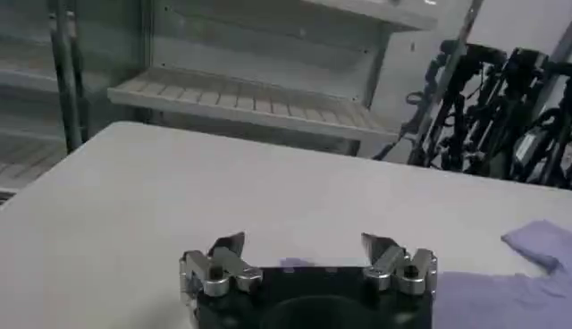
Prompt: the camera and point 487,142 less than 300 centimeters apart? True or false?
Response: true

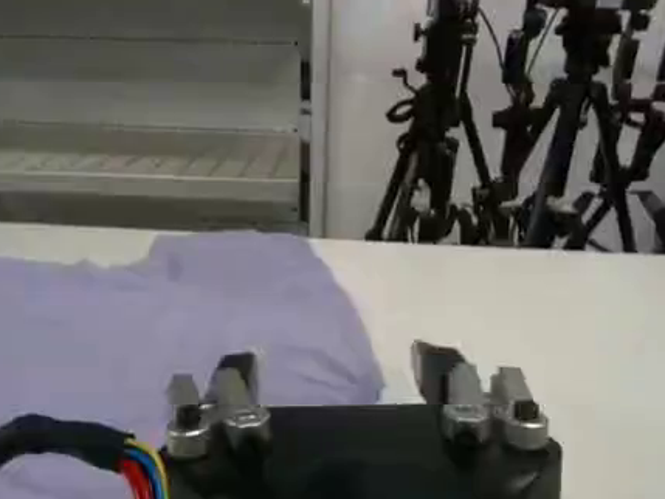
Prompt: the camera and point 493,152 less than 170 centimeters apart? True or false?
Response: true

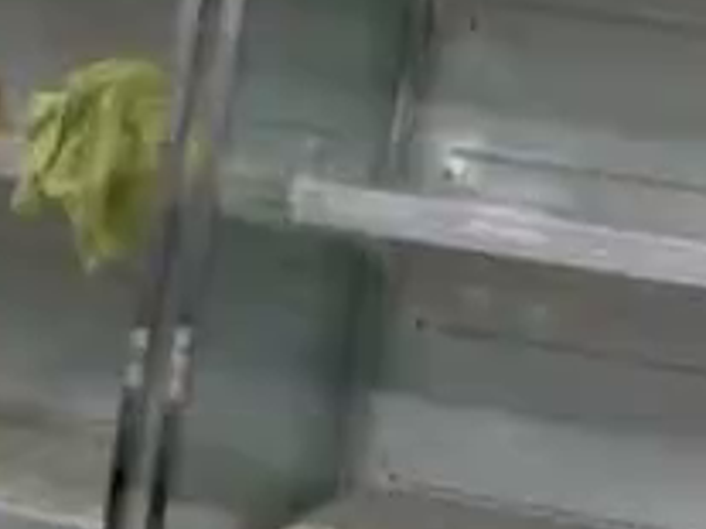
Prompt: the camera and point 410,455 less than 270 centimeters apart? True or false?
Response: true

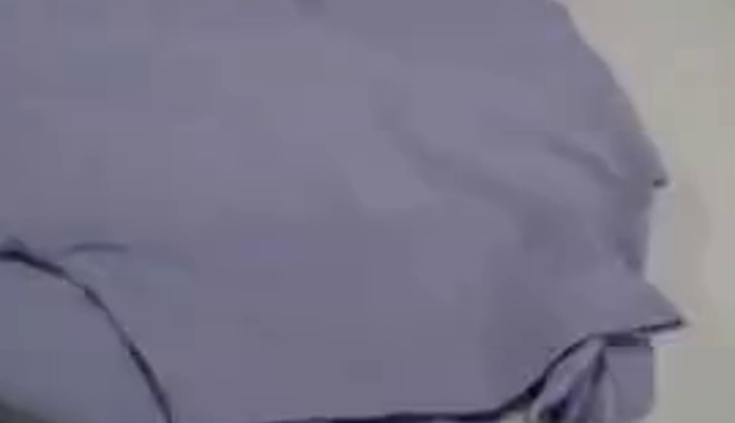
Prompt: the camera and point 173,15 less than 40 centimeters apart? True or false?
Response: false

